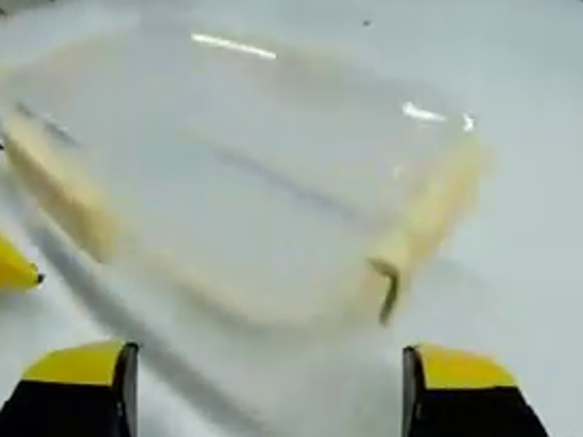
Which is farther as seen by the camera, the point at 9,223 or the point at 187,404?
the point at 9,223

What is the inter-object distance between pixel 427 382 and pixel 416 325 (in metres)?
0.077

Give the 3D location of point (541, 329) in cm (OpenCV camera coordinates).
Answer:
(10.1, 4.8, 15.9)

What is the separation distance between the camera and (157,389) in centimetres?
14.1

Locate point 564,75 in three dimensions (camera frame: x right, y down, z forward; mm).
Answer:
(272, -129, 366)

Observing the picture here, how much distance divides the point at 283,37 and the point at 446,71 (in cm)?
16.2

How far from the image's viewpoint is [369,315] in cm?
16.8

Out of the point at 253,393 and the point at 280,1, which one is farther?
the point at 280,1

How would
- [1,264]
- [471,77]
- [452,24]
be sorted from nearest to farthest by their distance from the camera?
[1,264] → [471,77] → [452,24]

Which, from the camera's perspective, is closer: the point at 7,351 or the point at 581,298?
the point at 7,351

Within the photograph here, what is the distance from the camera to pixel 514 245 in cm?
19.6

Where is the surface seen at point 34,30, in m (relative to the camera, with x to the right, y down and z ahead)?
(-0.325, -0.229, 0.463)

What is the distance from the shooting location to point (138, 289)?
17.4cm

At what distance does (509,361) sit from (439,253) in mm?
61

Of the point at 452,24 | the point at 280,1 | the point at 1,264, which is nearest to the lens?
the point at 1,264

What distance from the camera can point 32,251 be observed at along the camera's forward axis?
185mm

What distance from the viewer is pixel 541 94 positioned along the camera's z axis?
328 millimetres

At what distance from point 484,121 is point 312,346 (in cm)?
21.2

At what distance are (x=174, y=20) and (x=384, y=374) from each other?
450mm

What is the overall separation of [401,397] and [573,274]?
0.106m

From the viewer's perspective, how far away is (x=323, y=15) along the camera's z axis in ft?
1.550

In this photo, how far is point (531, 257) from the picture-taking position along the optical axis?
18.9 centimetres

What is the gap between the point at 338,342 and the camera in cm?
15.9
